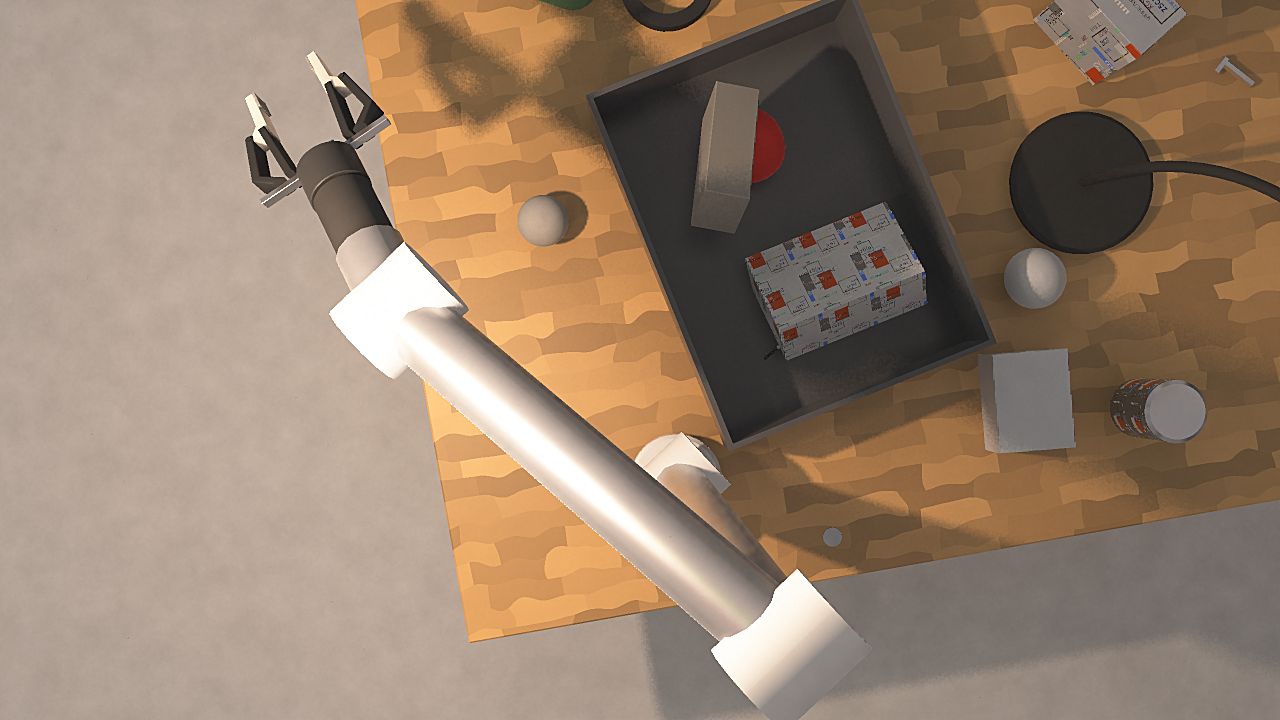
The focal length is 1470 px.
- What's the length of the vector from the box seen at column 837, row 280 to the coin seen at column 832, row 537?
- Straight line: 0.30 m.
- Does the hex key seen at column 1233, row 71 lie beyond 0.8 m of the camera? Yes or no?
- Yes
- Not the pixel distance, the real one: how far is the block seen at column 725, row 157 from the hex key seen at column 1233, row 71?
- Estimated: 0.62 m.
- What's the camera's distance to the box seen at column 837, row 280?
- I'd say 1.55 m.
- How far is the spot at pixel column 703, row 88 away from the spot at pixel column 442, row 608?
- Approximately 0.99 m.
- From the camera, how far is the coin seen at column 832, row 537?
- Its depth is about 1.65 m.
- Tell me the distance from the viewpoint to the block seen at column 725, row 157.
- Roughly 1.46 m from the viewpoint.
